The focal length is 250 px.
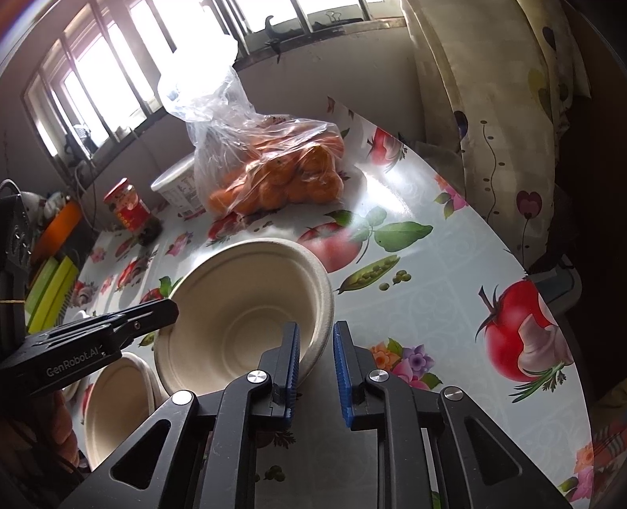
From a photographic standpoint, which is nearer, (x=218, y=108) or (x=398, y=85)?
(x=218, y=108)

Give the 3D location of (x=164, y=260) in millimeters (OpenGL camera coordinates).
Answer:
(-235, -7, -336)

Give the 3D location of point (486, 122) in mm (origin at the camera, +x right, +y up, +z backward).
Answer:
(232, 181, -231)

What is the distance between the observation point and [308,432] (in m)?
0.123

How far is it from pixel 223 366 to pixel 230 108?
23.1 cm

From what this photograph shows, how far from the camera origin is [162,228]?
438 millimetres

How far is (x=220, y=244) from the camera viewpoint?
302 millimetres

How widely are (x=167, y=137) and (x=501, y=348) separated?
2.310 feet

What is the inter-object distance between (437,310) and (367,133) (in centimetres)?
26.8

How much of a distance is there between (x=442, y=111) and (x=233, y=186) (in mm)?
451

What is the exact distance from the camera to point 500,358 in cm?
10.8

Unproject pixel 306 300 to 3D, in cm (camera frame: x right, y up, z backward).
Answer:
(-0.4, -3.0, -16.0)

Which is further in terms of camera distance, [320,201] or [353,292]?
[320,201]

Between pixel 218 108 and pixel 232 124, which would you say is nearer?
pixel 218 108

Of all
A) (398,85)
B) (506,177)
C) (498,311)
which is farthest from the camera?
(398,85)

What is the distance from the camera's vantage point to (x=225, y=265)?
190 mm

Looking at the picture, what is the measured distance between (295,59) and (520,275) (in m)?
0.541

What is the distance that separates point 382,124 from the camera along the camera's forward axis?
1.630 feet

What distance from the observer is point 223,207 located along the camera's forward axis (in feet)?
1.030

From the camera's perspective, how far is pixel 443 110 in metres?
0.403

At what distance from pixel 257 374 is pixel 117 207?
456mm

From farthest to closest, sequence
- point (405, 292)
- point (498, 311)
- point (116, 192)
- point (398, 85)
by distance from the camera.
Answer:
1. point (398, 85)
2. point (116, 192)
3. point (405, 292)
4. point (498, 311)

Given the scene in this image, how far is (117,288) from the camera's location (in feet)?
1.150
